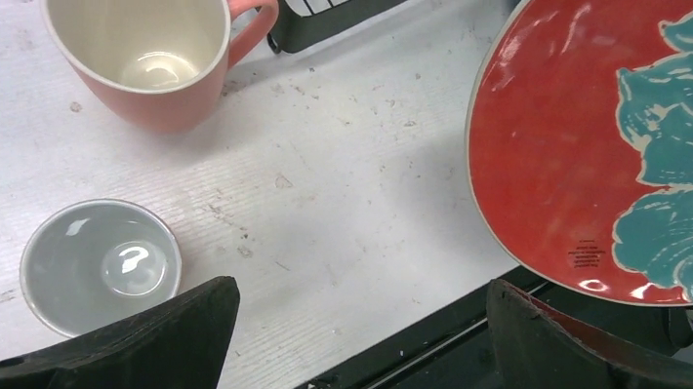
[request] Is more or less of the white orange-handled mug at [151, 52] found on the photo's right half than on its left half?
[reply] Less
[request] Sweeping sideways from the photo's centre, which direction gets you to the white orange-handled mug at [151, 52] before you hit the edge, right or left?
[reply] Left
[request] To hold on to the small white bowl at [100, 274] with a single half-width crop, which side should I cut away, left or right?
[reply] Right
